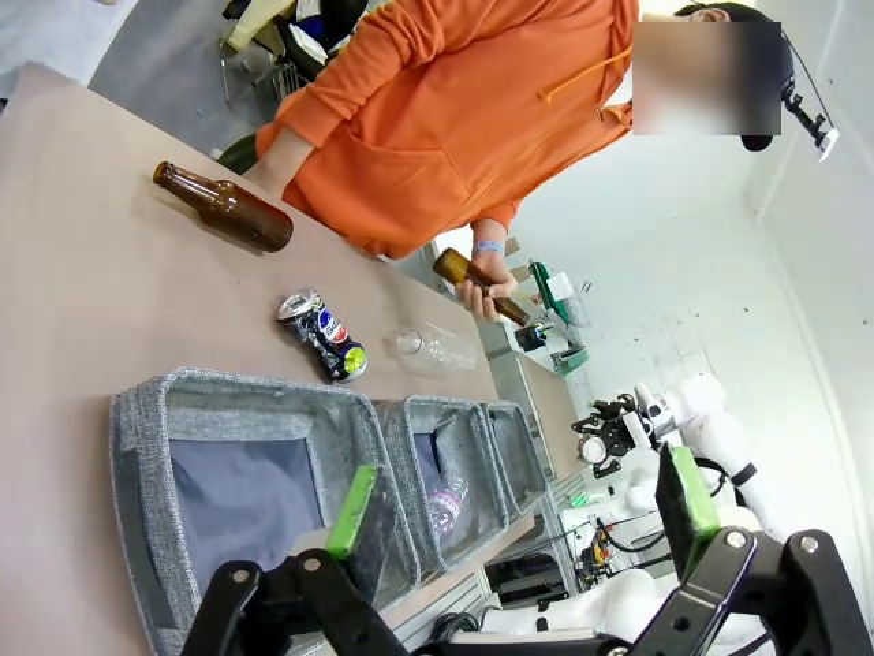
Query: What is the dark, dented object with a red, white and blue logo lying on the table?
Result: A crushed soda can
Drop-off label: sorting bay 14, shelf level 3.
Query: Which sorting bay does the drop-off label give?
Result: Sorting bay 14
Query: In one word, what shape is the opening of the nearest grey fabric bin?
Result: Rectangular
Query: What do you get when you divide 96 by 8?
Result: Dividing 96 by 8 gives 12.
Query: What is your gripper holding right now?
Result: My gripper isn't holding anything; its jaws are open and empty.
